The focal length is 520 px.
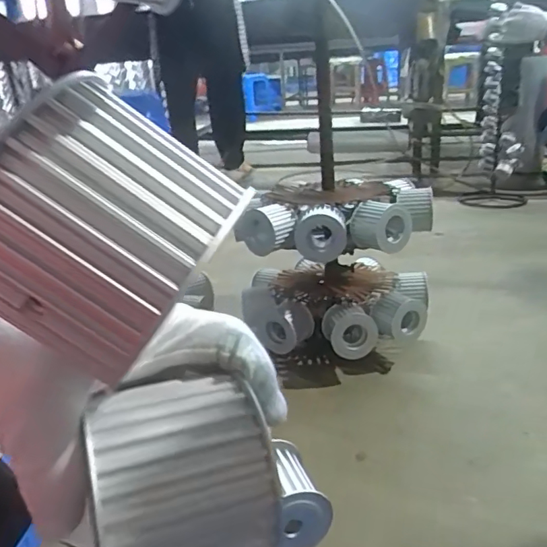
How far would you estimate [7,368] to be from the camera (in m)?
0.170

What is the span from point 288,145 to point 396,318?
213.6cm

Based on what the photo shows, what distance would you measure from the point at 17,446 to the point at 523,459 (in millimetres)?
667

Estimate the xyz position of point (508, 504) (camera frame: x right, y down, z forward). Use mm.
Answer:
(272, 267, 600)

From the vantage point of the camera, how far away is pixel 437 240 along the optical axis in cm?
140.4

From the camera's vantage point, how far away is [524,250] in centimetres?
130.2

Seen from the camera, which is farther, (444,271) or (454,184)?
(454,184)

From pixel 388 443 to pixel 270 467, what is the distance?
587 millimetres

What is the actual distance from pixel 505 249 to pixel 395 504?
34.95 inches

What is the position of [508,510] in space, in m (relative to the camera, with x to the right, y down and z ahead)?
(0.269, 0.271, 0.594)

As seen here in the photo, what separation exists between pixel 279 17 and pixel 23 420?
2.255 m

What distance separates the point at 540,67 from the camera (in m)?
1.828

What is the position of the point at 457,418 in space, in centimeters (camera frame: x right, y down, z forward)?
(26.5, 20.9, 74.7)

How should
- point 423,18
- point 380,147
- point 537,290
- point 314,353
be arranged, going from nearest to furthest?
point 314,353
point 537,290
point 423,18
point 380,147

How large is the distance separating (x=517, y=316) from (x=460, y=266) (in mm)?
258

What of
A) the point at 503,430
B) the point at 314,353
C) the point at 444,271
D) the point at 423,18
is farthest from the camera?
the point at 423,18

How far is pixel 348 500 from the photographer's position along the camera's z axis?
0.623 metres

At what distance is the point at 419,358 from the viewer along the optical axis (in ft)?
2.920

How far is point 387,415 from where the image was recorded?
2.519 feet

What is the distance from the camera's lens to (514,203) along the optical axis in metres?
1.616

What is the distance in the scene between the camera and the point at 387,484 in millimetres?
646

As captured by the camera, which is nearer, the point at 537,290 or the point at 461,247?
the point at 537,290

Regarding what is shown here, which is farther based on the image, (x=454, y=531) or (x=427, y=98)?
(x=427, y=98)
